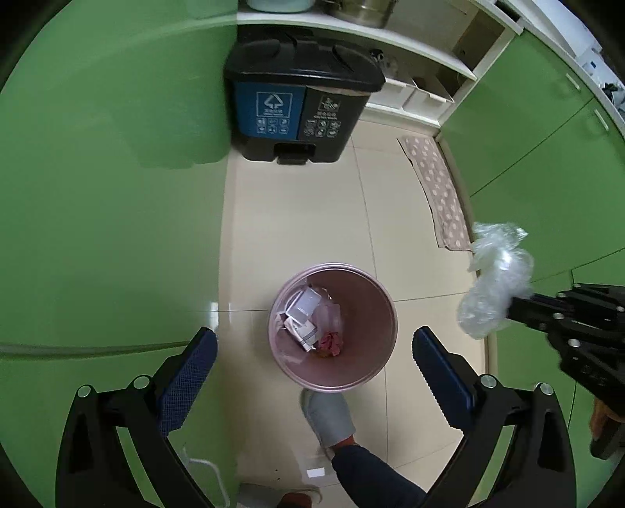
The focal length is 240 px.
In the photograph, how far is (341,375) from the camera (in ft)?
1.351

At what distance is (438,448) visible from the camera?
0.605m

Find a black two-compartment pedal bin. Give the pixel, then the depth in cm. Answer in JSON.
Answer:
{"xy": [301, 98], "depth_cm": 50.6}

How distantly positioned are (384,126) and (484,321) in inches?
41.52

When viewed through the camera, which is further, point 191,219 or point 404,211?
point 404,211

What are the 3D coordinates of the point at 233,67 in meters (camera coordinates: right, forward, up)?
(-0.193, 0.404, 0.472)

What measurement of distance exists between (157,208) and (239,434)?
620mm

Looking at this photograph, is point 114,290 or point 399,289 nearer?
point 114,290

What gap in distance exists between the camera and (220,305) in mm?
617

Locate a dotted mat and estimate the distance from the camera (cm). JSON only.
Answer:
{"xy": [438, 188], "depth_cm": 87.6}

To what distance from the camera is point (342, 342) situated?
534 mm

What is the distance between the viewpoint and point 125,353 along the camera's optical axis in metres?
0.146

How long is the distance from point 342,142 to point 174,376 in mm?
798

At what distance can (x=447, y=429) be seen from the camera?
63.0 centimetres

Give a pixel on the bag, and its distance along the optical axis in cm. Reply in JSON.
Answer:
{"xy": [496, 281], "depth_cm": 12.8}

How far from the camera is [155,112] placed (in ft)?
0.569

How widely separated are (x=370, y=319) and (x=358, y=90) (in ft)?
1.789

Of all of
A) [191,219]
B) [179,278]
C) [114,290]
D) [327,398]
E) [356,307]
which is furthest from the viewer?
[327,398]

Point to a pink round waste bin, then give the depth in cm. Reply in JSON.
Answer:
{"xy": [375, 313], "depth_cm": 43.1}

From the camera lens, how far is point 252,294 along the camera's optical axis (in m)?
0.643

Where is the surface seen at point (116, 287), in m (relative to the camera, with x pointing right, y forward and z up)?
(-0.160, 0.145, -0.018)
